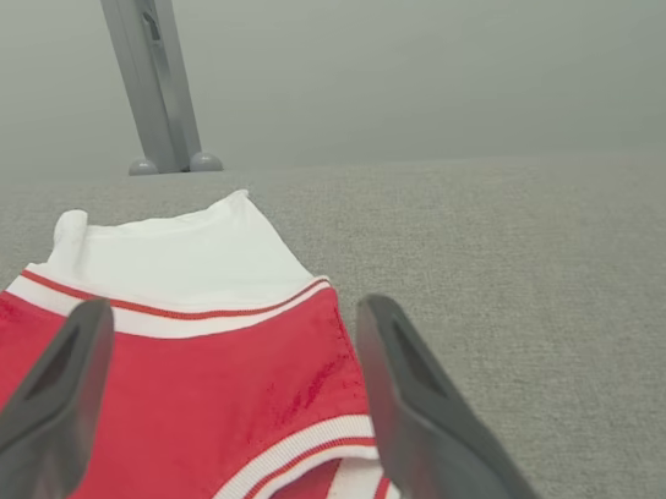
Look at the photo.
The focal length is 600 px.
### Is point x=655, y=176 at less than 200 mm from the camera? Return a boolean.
false

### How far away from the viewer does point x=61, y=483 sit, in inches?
3.0 in from the camera.

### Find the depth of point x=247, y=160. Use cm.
69.9 cm from the camera.

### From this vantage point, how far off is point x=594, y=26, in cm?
About 59.2 cm.

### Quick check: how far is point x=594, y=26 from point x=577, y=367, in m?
They're about 0.455 m apart.

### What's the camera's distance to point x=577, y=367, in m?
Roughly 0.236 m.

